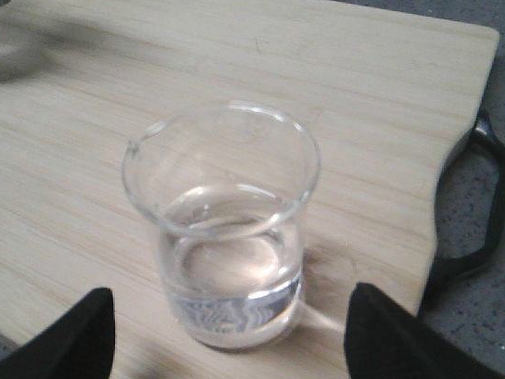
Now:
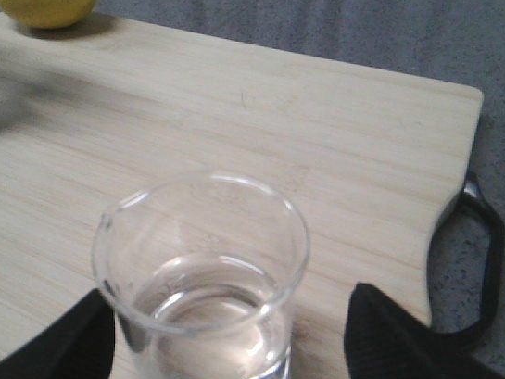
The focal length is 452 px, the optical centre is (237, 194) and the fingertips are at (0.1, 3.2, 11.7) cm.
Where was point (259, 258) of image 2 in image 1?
[272, 183]
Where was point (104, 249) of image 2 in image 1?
[132, 174]
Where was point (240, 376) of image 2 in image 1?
[257, 288]
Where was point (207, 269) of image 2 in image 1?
[225, 197]
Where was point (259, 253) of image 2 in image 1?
[272, 178]
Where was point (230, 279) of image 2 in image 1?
[246, 208]
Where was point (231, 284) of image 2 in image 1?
[246, 213]
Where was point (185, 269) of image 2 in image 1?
[206, 198]
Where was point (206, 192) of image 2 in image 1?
[223, 123]
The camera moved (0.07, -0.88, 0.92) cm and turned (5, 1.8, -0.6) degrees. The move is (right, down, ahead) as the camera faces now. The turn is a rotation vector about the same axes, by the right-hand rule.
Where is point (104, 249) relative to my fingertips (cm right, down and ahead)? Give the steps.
Match in image 1: (132, 174)
Lens distortion: small
Corrected for the turn = (132, 174) rotated by (-5, -1.8, 0.6) degrees = (117, 212)
Parallax in y = 212 − 249 = -37 px
Pixels from centre = 212 − 194 = 18 px
Depth = (focal length × move down − pixels from centre × move ahead) / parallax = (452 × (-0.88) − 18 × 0.92) / (-37) = (-397.76 − 16.56) / (-37) = -414.32 / (-37) = 11.2 cm
Right of the camera = (x − centre x) × depth / focal length = (104 − 237) × 11.2 / 452 = -3.3 cm
Down from the camera = (y − centre y) × depth / focal length = (249 − 194) × 11.2 / 452 = 1.4 cm
From the fingertips = (right, down, depth) − fingertips = (-3.3, 1.4, 11.2) − (0.1, 3.2, 11.7) = (-3.4, -1.8, -0.5) cm
Would the fingertips close on that exact spot? no
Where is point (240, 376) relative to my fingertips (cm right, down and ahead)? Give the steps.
Match in image 1: (257, 288)
Lens distortion: small
Corrected for the turn = (257, 288) rotated by (-5, -1.8, 0.6) degrees = (242, 330)
Parallax in y = 330 − 376 = -46 px
Pixels from centre = 330 − 194 = 136 px
Depth = (focal length × move down − pixels from centre × move ahead) / parallax = (452 × (-0.88) − 136 × 0.92) / (-46) = (-397.76 − 125.12) / (-46) = -522.88 / (-46) = 11.4 cm
Right of the camera = (x − centre x) × depth / focal length = (240 − 237) × 11.4 / 452 = 0.1 cm
Down from the camera = (y − centre y) × depth / focal length = (376 − 194) × 11.4 / 452 = 4.6 cm
From the fingertips = (right, down, depth) − fingertips = (0.1, 4.6, 11.4) − (0.1, 3.2, 11.7) = (0.0, 1.4, -0.3) cm
Would the fingertips close on that exact spot? maybe
